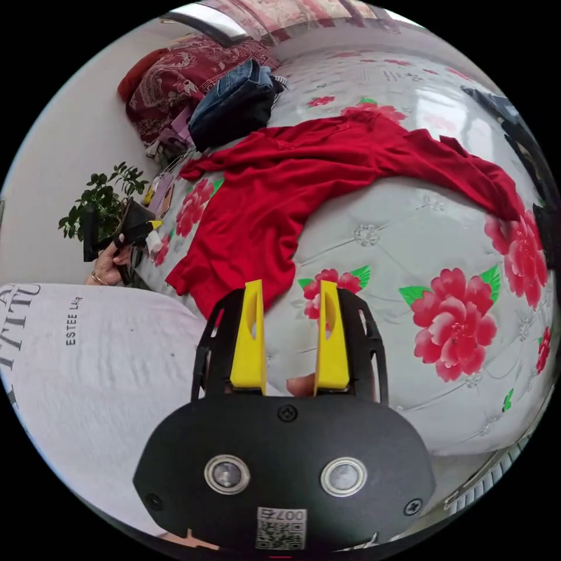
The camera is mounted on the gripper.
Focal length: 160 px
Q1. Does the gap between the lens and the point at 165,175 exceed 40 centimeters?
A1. Yes

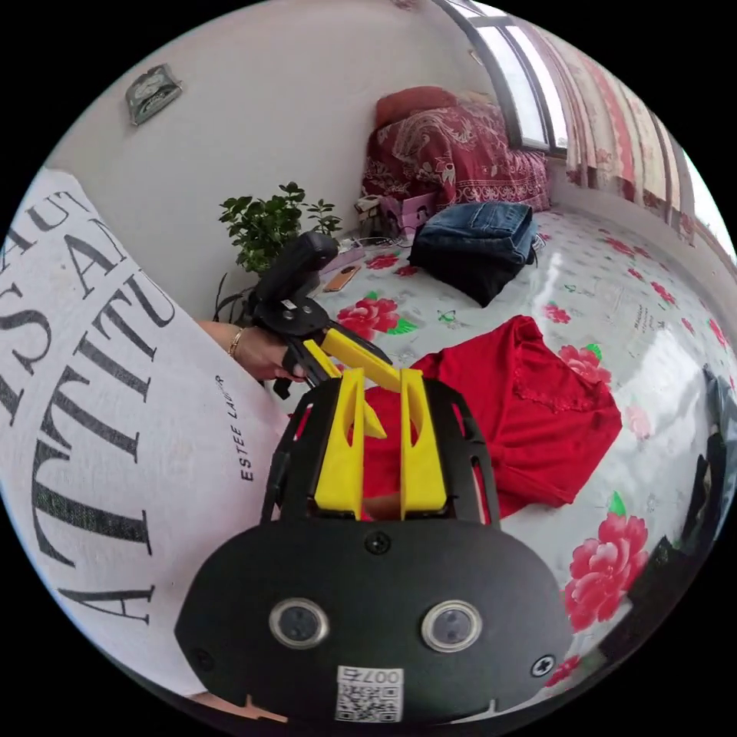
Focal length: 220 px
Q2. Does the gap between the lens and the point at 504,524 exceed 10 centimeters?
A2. Yes

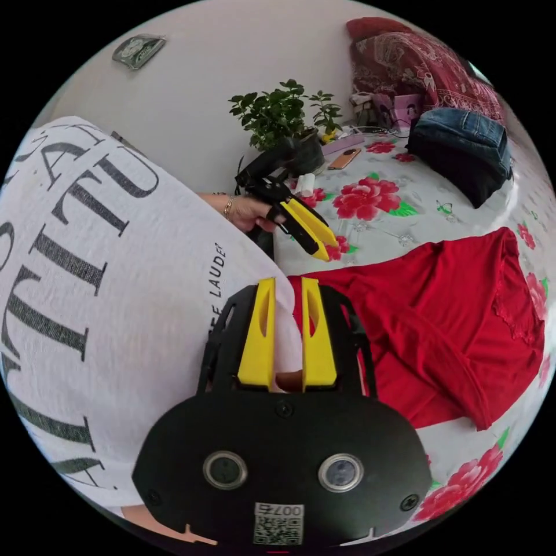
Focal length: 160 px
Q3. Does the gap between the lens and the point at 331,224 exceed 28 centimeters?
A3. Yes

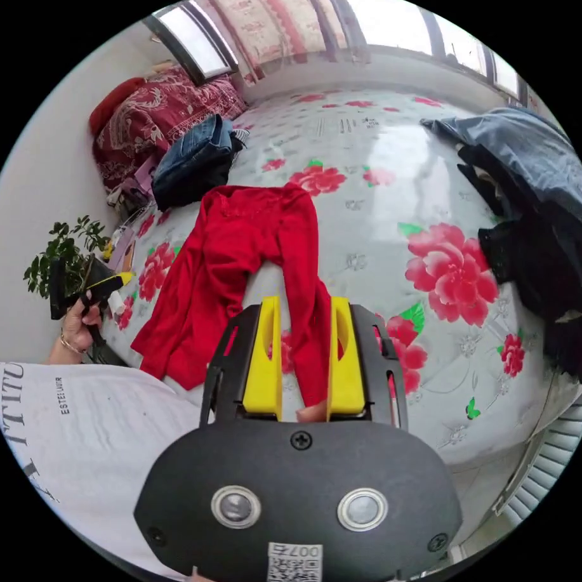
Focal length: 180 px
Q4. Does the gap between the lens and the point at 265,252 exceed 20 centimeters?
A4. Yes

